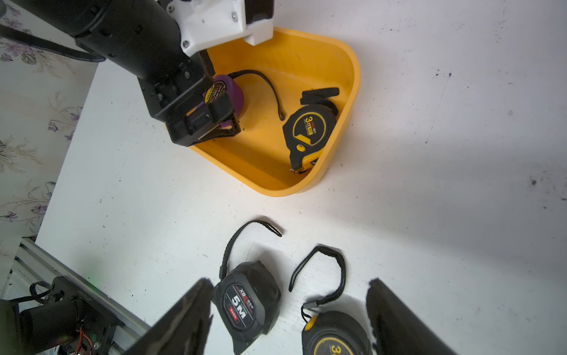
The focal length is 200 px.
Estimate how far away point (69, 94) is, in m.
0.523
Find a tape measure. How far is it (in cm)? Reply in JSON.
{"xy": [308, 127], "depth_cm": 22.4}
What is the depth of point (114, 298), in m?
0.331
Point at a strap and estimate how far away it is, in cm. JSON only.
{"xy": [266, 224], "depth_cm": 24.4}
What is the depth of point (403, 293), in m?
0.193
